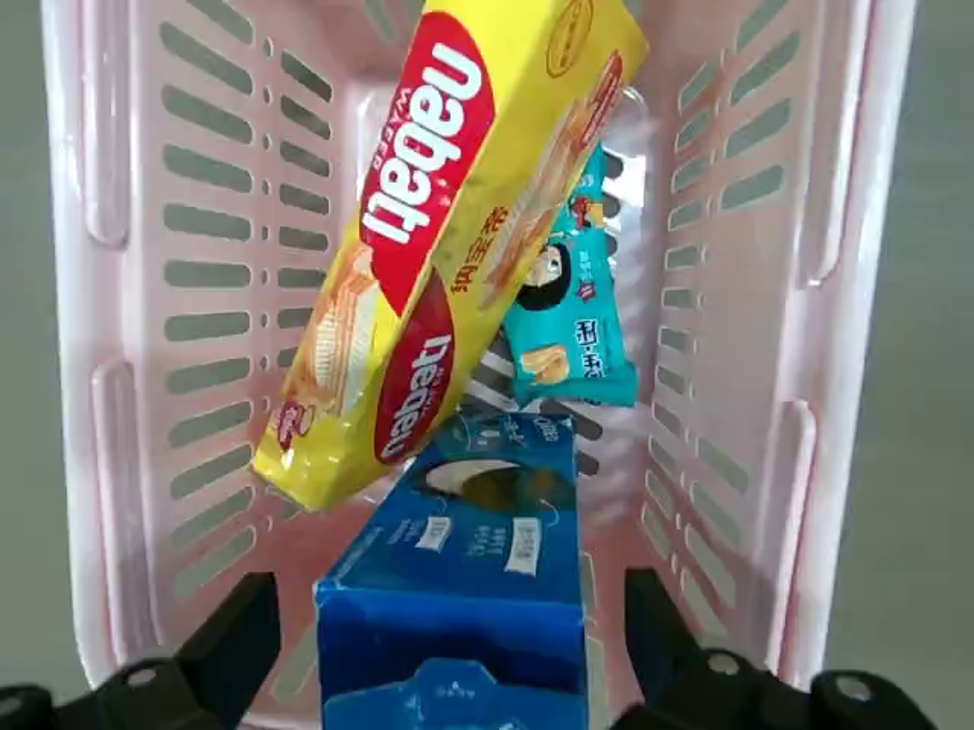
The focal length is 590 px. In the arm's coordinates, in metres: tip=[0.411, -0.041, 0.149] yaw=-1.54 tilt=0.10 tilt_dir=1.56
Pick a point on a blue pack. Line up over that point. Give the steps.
Blue pack: pixel (457, 586)
Going straight down, the gripper lands at: (456, 573)
Error right in the picture ≈ 0.004 m
Error up in the picture ≈ 0.010 m (as if seen from straight overhead; perspective puts the point's pixel below the landing spot)
Picture right, in the arm's axes = (cos(yaw), sin(yaw)) = (cos(-1.54), sin(-1.54)) = (0.031, -1.000)
Picture up, in the arm's axes = (-sin(yaw), cos(yaw)) = (1.000, 0.031)
Move = error right × picture right + error up × picture up = 0.004 × (0.031, -1.000) + 0.010 × (1.000, 0.031) = (0.010, -0.004) m
New position = tip + move = (0.411, -0.041) + (0.010, -0.004) = (0.421, -0.045) m
Distance to move = √(0.010² + (-0.004)²) = 0.011 m
Lined up already (within 0.02 m)? 0.011 < 0.02, so yes
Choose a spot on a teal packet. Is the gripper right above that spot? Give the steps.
Teal packet: pixel (572, 312)
Going straight down, the gripper lands at: (456, 573)
Error right in the picture ≈ 0.034 m
Error up in the picture ≈ 0.066 m
Picture right, in the arm's axes = (cos(yaw), sin(yaw)) = (cos(-1.54), sin(-1.54)) = (0.031, -1.000)
Picture up, in the arm's axes = (-sin(yaw), cos(yaw)) = (1.000, 0.031)
Move = error right × picture right + error up × picture up = 0.034 × (0.031, -1.000) + 0.066 × (1.000, 0.031) = (0.067, -0.032) m
New position = tip + move = (0.411, -0.041) + (0.067, -0.032) = (0.478, -0.073) m
Distance to move = √(0.067² + (-0.032)²) = 0.074 m
Lined up (within 0.02 m)? 0.074 ≥ 0.02, so no
